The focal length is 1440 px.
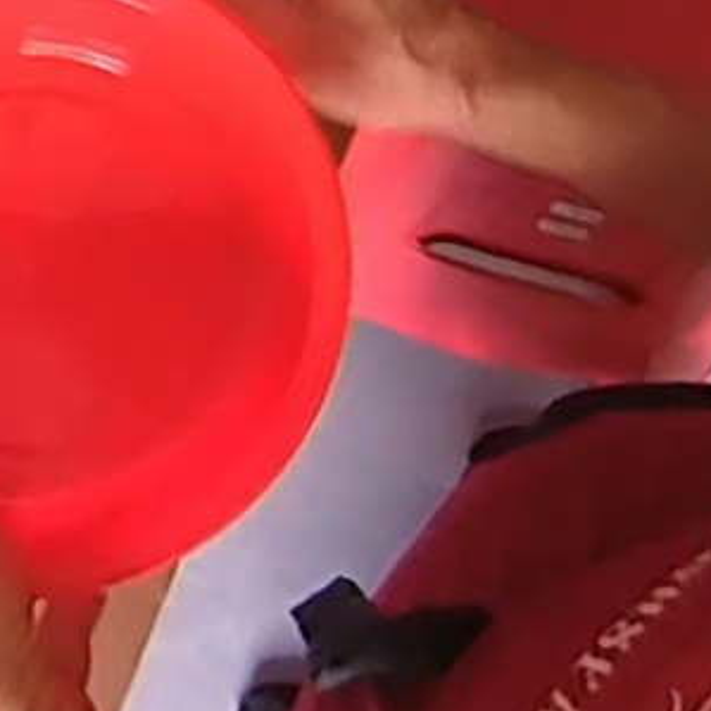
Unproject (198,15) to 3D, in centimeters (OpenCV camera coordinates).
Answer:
(-4.3, -9.3, 38.3)

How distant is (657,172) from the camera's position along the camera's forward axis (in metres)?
0.43

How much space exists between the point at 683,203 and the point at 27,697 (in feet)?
0.77

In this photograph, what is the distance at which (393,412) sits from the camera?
137.8 centimetres

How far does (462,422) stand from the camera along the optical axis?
138.6cm

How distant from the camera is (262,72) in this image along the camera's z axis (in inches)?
15.48

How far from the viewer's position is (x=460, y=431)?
4.544 ft

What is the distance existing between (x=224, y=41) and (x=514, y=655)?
0.19 metres

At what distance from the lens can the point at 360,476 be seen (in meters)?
1.36

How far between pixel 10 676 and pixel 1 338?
11.9 cm

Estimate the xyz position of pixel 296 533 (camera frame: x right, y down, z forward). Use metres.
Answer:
(-0.056, 0.161, 1.339)

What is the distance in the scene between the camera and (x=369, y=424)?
137.2 centimetres

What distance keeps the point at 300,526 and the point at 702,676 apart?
1.01m

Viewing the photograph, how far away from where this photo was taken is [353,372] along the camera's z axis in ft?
4.52

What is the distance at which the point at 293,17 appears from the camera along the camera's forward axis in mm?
426

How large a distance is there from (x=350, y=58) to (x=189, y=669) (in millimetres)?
924

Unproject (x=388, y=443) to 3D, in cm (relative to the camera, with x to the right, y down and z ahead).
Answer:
(3.0, 8.1, 137.3)
